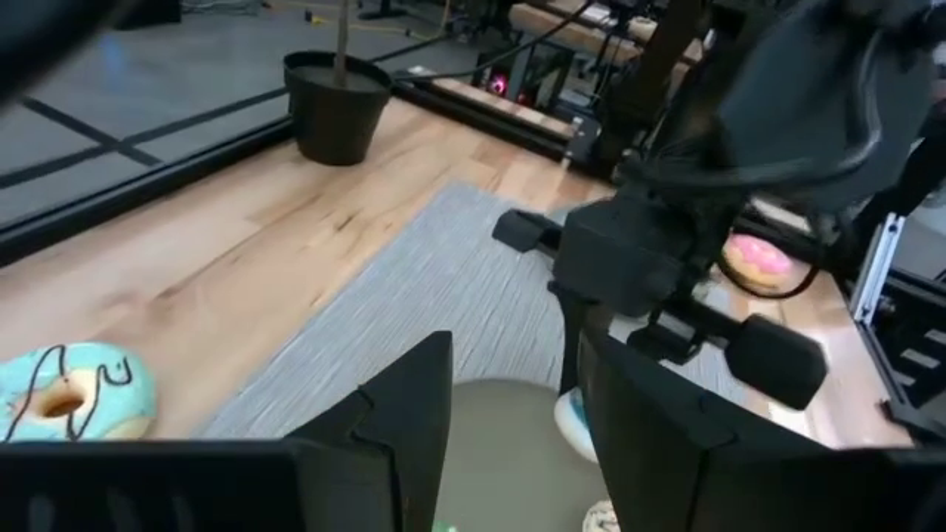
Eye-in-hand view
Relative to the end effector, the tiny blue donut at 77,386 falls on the left.
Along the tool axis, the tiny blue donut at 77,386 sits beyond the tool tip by 0.127 metres.
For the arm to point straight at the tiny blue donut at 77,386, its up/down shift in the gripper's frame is 0.094 metres down.
